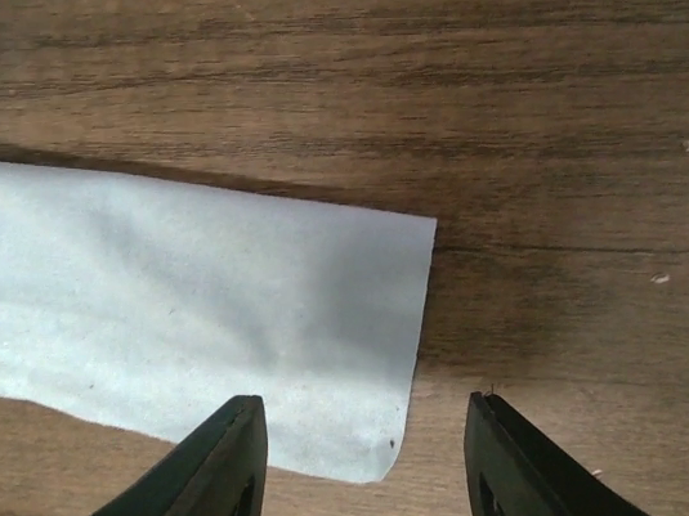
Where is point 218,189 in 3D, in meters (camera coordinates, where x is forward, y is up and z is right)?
(0.114, 0.016, -0.029)

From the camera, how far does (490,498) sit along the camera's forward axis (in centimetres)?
8.6

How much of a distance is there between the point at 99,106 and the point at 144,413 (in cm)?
7.9

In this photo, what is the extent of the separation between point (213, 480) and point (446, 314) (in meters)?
0.062

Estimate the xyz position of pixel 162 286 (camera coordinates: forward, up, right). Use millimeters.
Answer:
(123, -7, -44)

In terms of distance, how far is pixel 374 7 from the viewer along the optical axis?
0.099 metres

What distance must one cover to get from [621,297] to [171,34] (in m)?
0.112

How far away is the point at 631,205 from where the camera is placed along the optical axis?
3.93 inches

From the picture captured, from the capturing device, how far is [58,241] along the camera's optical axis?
0.409ft

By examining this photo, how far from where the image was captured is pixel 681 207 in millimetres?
98

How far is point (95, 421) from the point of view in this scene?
0.139 metres

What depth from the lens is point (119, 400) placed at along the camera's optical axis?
135mm

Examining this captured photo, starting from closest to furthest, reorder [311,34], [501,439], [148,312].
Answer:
[501,439], [311,34], [148,312]

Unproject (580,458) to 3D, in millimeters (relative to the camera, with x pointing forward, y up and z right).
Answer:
(117, -47, 55)

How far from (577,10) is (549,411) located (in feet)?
0.280

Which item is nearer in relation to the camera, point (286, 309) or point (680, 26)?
point (680, 26)

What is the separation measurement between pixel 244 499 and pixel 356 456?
0.142 feet

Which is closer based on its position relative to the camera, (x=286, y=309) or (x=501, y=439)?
(x=501, y=439)

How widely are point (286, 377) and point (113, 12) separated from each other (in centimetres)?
9.2

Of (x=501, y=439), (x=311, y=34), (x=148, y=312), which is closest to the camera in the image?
(x=501, y=439)

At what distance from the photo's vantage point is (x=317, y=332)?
11.9 centimetres

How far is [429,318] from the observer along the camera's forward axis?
0.375ft

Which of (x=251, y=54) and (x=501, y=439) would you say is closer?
(x=501, y=439)
